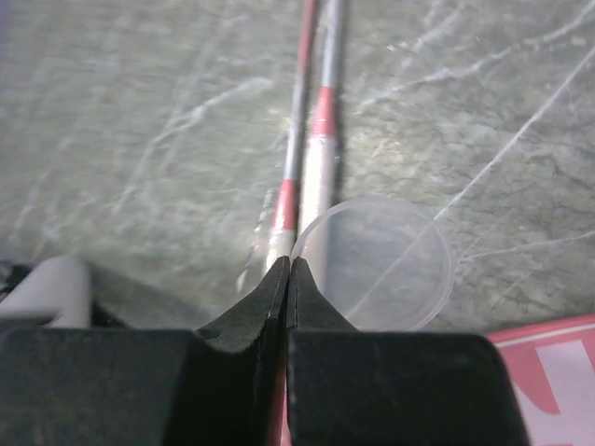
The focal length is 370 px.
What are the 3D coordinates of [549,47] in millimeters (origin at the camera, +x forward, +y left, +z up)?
(258, -182, 127)

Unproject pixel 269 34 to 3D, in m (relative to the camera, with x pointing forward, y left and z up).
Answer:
(0.354, 0.028, 0.184)

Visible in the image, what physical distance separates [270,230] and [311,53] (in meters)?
0.17

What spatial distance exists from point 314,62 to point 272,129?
0.235ft

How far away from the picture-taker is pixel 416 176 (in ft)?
0.97

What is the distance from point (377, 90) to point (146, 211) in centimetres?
28.5

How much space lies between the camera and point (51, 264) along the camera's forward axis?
1.406 feet

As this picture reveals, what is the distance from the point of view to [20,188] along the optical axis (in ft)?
1.73

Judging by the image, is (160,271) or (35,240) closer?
(160,271)

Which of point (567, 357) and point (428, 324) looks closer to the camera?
point (567, 357)

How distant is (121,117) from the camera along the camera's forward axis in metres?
0.44

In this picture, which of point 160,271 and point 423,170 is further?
point 160,271

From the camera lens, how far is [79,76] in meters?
0.47

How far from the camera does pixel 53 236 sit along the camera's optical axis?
19.53 inches

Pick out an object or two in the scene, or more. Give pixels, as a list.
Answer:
- clear lid (377, 265)

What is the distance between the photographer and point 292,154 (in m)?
0.33

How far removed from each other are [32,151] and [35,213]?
87 mm

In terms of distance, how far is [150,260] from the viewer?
42.1cm
